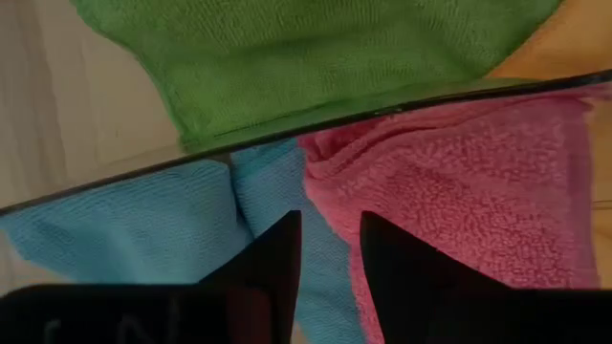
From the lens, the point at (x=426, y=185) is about fourteen centimetres away.
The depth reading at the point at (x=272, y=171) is fourteen centimetres.
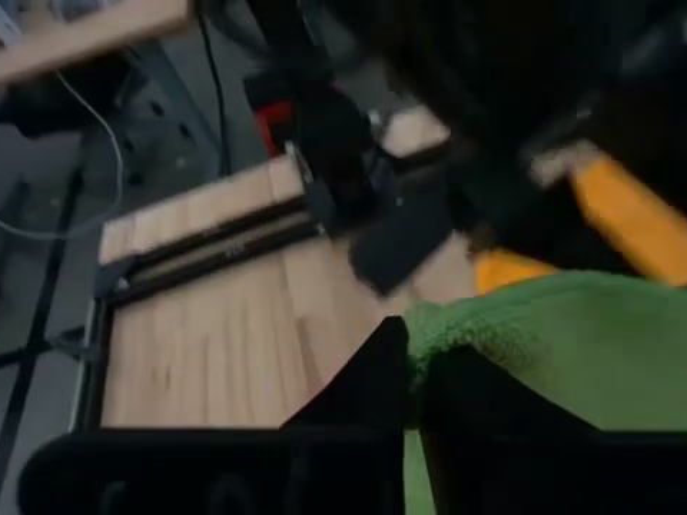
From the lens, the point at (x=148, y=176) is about two hundred thirty-five centimetres away.
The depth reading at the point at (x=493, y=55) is fourteen centimetres.
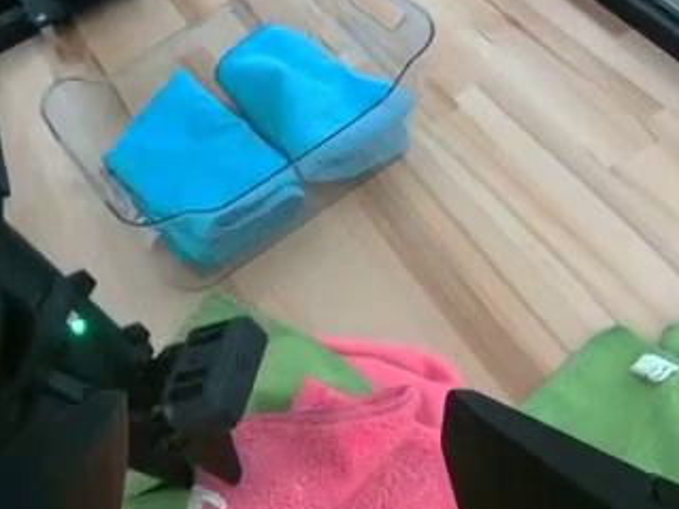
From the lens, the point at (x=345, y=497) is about thirty-nine centimetres away.
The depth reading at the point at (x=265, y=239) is fifty-three centimetres.
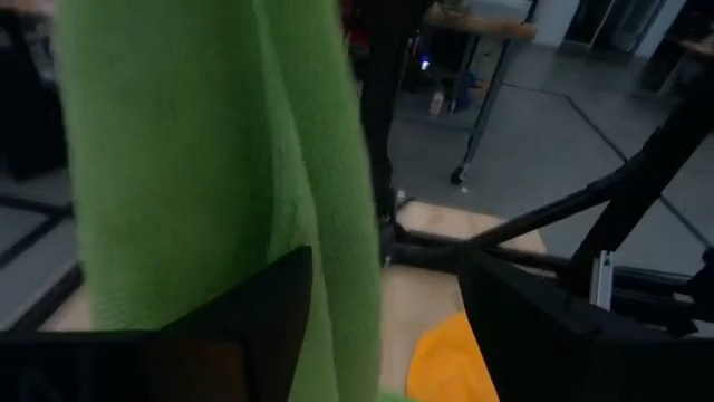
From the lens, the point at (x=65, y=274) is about forty-eight centimetres away.
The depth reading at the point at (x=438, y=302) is fifty-five centimetres.
